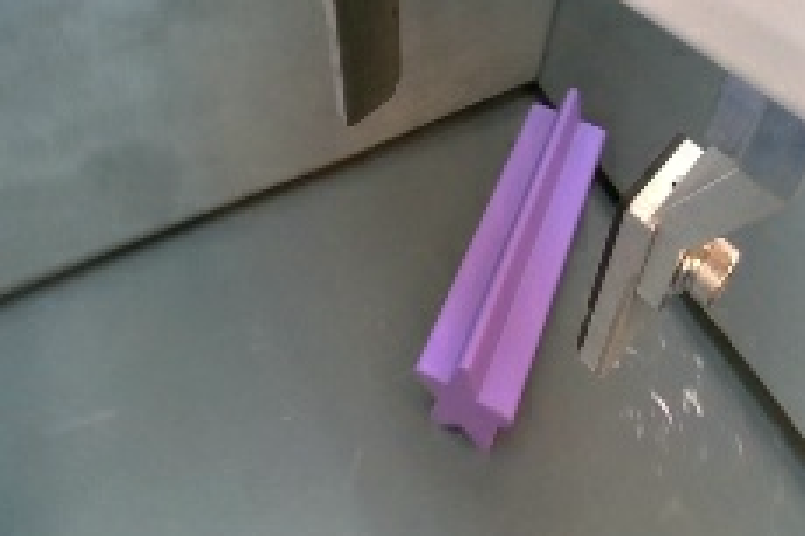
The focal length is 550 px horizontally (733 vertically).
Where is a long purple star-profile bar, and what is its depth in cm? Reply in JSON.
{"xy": [477, 355], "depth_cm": 21.6}
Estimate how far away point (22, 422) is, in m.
0.241
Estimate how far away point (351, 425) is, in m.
0.244
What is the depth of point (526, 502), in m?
0.229
